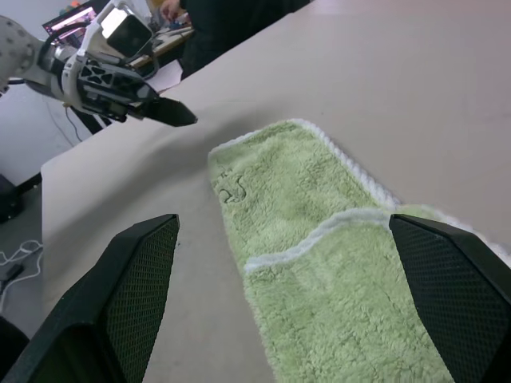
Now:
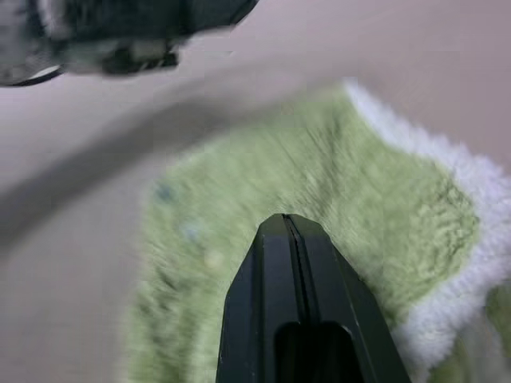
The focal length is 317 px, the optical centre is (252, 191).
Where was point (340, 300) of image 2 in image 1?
on the gripper
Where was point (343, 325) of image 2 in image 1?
on the gripper
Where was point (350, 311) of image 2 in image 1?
on the gripper
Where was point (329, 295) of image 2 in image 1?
on the gripper
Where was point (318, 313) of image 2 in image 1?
on the gripper
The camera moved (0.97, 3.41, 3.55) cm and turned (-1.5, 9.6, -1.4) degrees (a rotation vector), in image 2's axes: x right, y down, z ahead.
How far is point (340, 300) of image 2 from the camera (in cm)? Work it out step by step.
Match in image 1: it moves with the camera, so can't triangulate
Estimated depth ~ 6.2 cm
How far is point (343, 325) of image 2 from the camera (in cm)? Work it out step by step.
Match in image 1: it moves with the camera, so can't triangulate
Estimated depth ~ 5.8 cm
